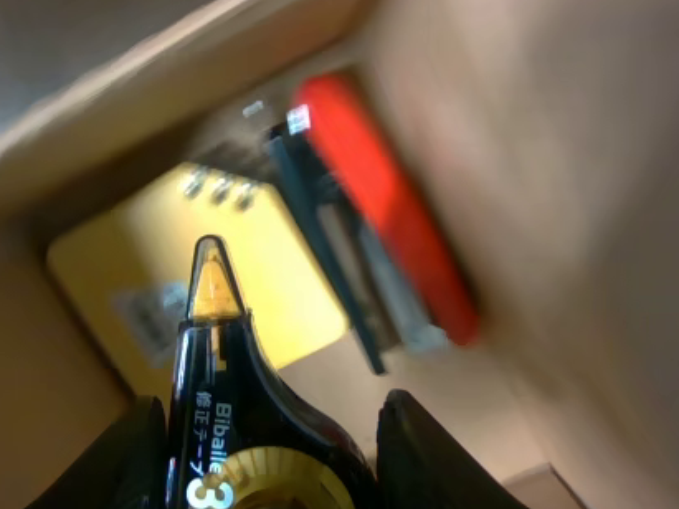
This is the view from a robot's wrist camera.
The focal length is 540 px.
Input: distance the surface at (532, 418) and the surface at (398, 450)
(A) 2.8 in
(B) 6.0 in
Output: (B) 6.0 in
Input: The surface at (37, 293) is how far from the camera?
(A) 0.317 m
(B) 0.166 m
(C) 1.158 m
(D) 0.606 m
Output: (B) 0.166 m
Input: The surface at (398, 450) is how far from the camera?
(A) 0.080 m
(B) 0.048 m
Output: (A) 0.080 m
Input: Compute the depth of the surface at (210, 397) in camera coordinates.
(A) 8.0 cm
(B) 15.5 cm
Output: (A) 8.0 cm
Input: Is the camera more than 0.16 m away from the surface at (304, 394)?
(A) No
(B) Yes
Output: (B) Yes
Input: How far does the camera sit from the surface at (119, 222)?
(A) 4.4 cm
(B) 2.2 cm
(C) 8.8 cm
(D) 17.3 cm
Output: (D) 17.3 cm
